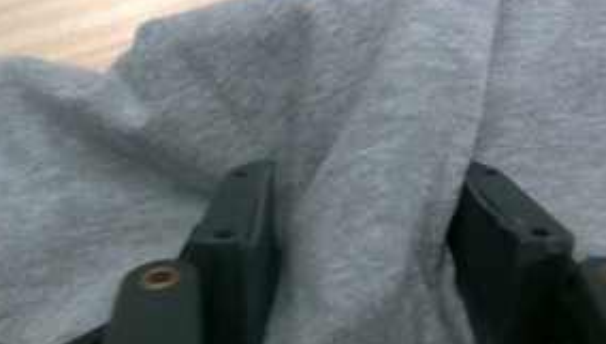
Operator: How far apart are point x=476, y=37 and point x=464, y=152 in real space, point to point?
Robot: 2.4 cm
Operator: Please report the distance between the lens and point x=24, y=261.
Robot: 8.9 cm
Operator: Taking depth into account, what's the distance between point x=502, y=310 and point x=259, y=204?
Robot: 4.3 cm
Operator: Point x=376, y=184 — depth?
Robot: 7.5 cm
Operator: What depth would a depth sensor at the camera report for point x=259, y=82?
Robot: 9.4 cm
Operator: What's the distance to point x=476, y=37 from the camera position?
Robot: 8.8 cm
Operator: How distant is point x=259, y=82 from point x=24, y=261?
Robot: 5.6 cm
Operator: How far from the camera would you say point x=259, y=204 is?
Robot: 8.0 cm
